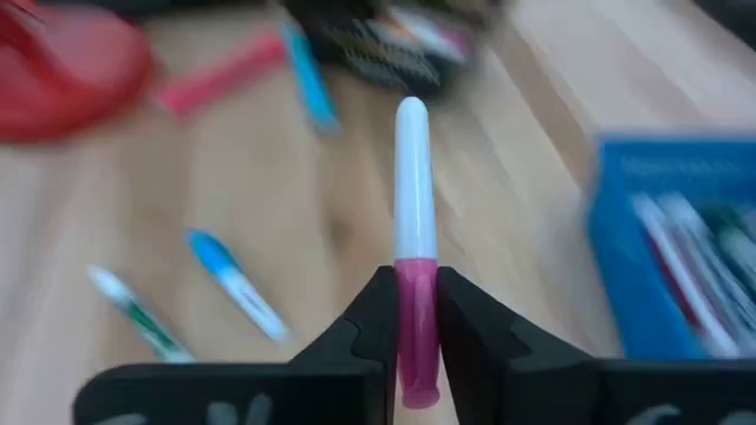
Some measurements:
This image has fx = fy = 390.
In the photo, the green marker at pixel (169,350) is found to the left of the gripper.
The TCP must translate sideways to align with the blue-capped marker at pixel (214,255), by 10.8 cm to the left.
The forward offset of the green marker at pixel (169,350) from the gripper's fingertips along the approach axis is 6.4 cm.
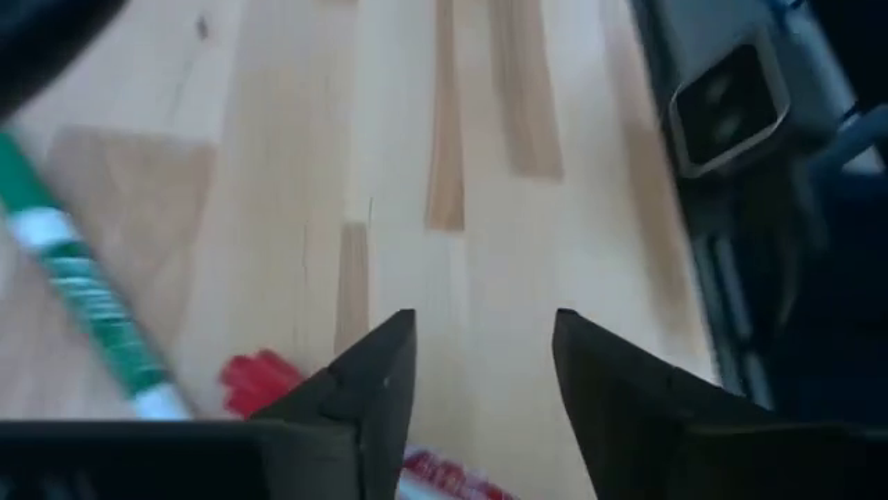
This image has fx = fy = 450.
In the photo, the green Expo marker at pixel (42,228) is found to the left of the gripper.
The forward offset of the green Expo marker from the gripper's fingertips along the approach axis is 2.6 cm.
